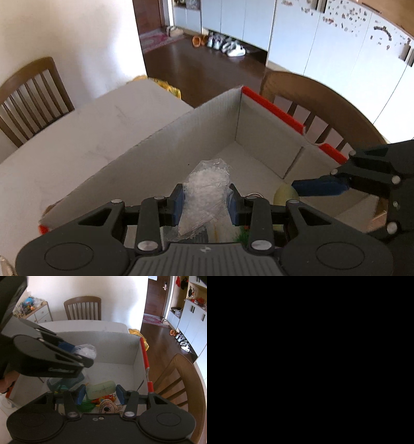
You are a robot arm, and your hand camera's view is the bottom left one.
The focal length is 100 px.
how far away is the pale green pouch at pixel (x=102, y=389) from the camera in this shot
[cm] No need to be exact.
approximately 14cm
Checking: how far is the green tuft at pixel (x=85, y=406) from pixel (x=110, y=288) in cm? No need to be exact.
approximately 113cm
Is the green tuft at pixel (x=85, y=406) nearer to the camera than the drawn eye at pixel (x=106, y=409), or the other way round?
the drawn eye
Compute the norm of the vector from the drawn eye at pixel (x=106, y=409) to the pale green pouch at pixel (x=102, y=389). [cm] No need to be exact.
approximately 7cm
